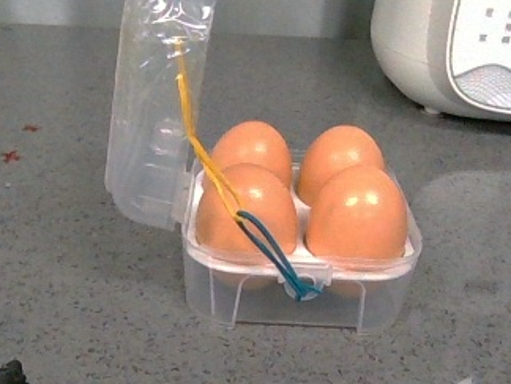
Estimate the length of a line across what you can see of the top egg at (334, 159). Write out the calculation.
True span ≈ 3.9 cm
Opposite edges: (298, 178), (373, 140)
Apparent span = √((373 − 298)² + (178 − 140)²) = 84 px
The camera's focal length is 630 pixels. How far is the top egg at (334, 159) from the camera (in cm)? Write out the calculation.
Depth = focal length × true span / apparent span = 630 × 3.9 / 84 = 29.2 cm
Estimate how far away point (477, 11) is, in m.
0.41
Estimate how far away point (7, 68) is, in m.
0.55
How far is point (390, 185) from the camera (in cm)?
25.7
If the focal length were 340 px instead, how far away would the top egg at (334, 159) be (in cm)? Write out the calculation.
Depth = focal length × true span / apparent span = 340 × 3.9 / 84 = 15.8 cm
